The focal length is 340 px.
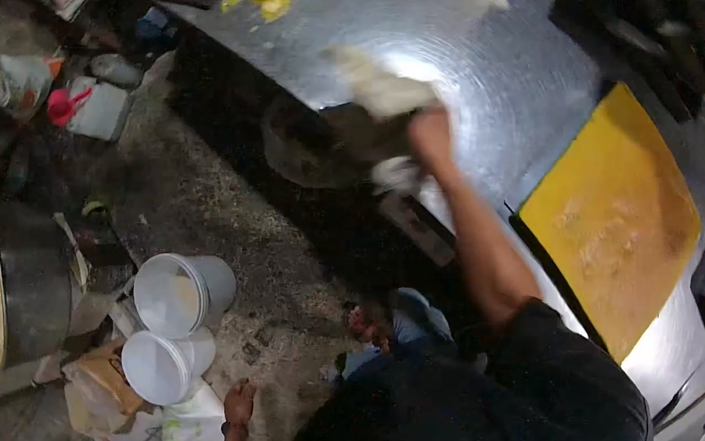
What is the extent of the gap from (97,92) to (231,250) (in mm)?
970

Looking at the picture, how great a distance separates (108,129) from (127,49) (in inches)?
15.61

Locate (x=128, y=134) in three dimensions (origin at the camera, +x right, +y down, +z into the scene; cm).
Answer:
(-107.7, -44.0, 135.1)

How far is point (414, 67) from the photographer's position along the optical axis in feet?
1.87

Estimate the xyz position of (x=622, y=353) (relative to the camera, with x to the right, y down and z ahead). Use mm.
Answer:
(561, 254, 484)

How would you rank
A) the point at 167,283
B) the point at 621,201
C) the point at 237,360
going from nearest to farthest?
1. the point at 621,201
2. the point at 167,283
3. the point at 237,360

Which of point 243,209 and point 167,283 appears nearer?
point 167,283

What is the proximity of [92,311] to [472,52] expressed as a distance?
1.59 m

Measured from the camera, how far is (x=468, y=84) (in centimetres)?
56.3

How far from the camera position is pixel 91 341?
1219 millimetres

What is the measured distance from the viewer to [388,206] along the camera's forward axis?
1030mm

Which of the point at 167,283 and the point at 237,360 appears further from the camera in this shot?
the point at 237,360

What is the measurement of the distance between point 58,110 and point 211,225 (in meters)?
0.96

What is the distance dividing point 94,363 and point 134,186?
0.84m

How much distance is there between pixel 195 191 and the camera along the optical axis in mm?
1351

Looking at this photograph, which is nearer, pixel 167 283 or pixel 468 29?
pixel 468 29

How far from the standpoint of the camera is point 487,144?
55.9 centimetres

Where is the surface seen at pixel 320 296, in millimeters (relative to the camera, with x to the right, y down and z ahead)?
(-123, 297, 1307)

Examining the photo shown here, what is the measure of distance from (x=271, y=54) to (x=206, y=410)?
1.29 meters

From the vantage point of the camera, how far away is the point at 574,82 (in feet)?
1.76

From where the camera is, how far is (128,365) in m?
0.98

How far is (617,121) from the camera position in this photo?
526mm

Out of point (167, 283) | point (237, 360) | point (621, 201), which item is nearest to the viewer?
point (621, 201)
